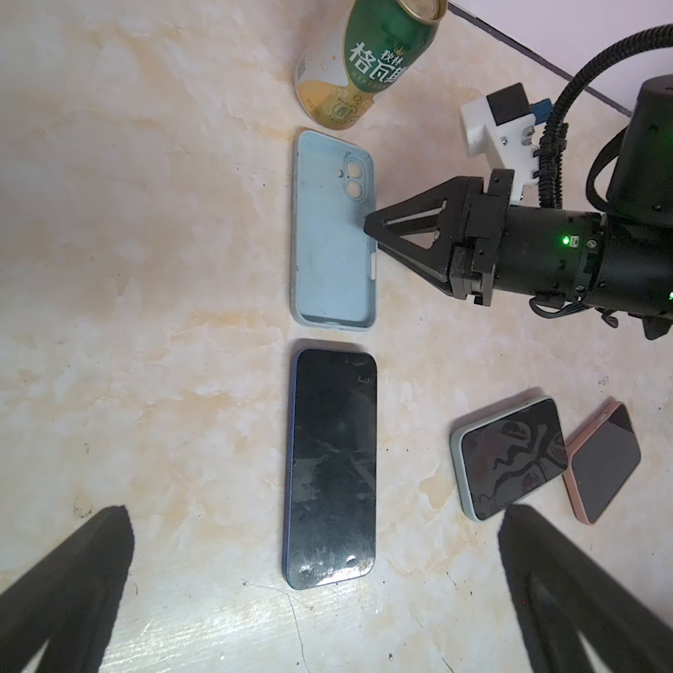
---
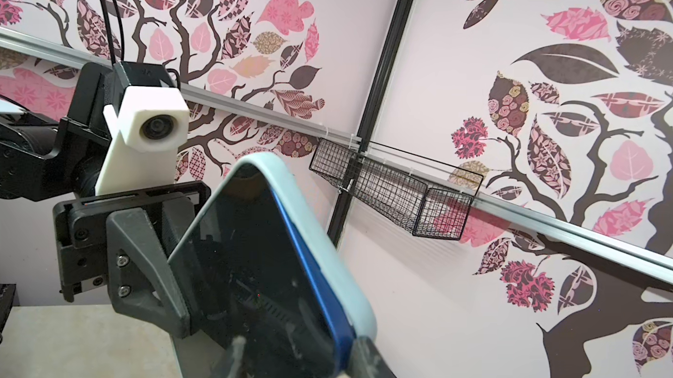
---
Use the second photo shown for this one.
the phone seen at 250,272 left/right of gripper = left
